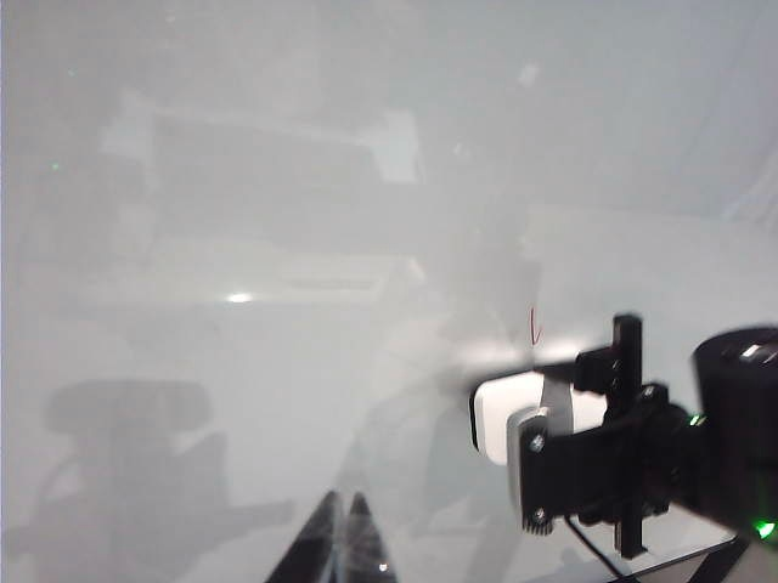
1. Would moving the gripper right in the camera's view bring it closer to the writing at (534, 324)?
Yes.
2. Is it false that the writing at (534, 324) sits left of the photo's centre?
Yes.
